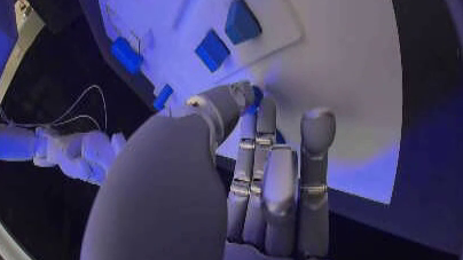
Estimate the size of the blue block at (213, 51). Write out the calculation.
Real size ≈ 2.1 cm
Edge pixels: (203, 39), (222, 63)
Size in pixels = √((222 - 203)² + (63 - 39)²) = 31 px
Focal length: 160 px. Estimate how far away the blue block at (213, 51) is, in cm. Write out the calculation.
Depth = focal length × real size / size in pixels = 160 × 2.1 / 31 = 10.8 cm
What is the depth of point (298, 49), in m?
0.084
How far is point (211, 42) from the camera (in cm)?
11.1
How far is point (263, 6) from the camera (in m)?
0.071
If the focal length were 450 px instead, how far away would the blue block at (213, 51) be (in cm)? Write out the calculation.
Depth = focal length × real size / size in pixels = 450 × 2.1 / 31 = 30.5 cm
